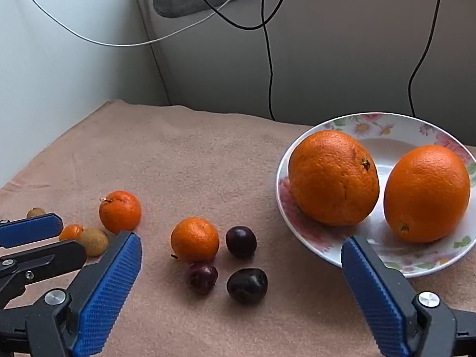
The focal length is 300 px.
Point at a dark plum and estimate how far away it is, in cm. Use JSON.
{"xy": [241, 240], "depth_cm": 21.7}
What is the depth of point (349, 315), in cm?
16.8
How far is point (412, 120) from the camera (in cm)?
26.0
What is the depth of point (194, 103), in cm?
62.3
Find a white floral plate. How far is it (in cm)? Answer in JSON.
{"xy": [387, 136], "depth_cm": 26.8}
